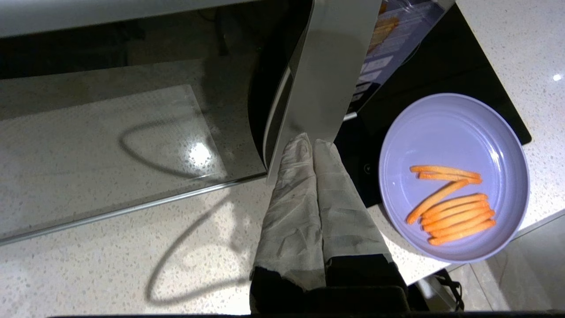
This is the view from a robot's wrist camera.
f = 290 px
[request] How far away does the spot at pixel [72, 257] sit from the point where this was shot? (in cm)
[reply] About 30.7 centimeters
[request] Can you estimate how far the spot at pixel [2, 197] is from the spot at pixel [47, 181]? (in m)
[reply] About 0.046 meters
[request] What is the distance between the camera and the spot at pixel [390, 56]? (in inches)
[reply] About 8.6 inches
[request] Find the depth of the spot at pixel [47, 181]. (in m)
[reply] About 0.318 meters
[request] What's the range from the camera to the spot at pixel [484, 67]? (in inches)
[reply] About 16.5 inches
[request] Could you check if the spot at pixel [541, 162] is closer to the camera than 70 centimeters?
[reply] Yes
